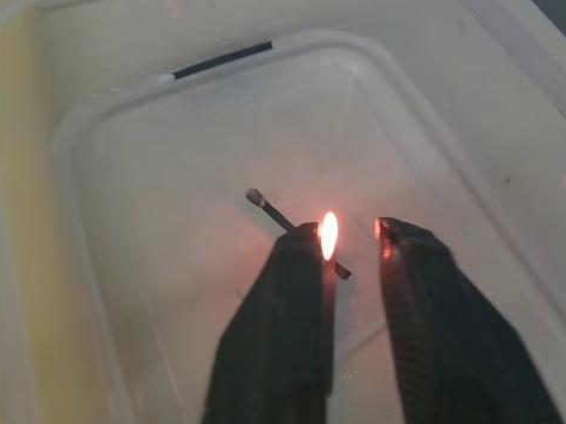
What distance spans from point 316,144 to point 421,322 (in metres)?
0.106

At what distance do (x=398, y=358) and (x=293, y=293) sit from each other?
0.021 m

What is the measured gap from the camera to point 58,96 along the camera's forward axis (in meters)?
0.169

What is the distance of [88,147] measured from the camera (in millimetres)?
158

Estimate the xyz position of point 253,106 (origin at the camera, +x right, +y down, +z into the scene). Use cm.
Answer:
(-1.1, -3.9, 17.1)

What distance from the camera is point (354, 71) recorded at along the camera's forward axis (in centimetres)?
18.1

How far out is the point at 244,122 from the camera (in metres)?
0.168

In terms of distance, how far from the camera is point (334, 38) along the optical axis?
0.187m

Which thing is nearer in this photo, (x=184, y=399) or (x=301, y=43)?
(x=184, y=399)

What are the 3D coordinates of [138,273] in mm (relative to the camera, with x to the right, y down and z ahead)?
(-42, 18, 140)

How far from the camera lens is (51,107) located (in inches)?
6.51

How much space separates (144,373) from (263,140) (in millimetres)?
84

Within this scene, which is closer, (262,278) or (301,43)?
(262,278)

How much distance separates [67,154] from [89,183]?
1.4cm

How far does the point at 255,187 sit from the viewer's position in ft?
0.515

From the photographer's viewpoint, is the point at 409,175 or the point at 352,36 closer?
the point at 409,175

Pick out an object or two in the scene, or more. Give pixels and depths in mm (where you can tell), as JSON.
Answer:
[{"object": "clear tub", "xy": [85, 202]}, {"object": "dark match", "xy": [272, 212], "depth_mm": 152}, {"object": "small flame", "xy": [328, 235]}]

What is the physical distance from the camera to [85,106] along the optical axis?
16.6 cm
